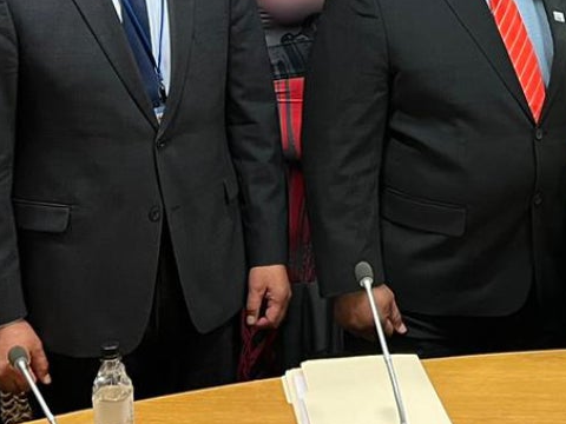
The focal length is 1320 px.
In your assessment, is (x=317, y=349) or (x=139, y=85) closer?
(x=139, y=85)

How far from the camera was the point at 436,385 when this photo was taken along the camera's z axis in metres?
2.27

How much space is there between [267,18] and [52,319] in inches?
39.2

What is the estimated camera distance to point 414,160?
2.74 meters

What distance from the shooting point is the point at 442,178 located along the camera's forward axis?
2.71 meters

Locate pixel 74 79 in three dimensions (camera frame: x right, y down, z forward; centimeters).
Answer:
(-38, -25, 257)

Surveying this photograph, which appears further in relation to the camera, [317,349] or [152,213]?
[317,349]

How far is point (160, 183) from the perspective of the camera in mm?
2636

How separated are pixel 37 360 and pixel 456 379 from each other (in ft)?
2.68

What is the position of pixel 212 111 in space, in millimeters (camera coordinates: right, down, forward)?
(-136, -202, 2686)

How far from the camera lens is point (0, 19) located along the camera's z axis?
8.34ft

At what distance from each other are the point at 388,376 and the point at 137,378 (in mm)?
754

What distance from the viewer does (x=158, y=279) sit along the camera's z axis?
2.70m

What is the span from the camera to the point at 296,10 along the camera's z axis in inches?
128

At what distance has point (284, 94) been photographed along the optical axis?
3298 millimetres

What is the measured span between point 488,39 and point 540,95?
0.16 m

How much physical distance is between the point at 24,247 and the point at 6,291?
0.11 metres

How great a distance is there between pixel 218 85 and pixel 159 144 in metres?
0.18

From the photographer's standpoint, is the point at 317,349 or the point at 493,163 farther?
the point at 317,349

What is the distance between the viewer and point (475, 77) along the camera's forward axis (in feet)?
8.77

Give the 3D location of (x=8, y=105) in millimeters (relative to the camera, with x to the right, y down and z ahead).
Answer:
(-499, -201, 2561)
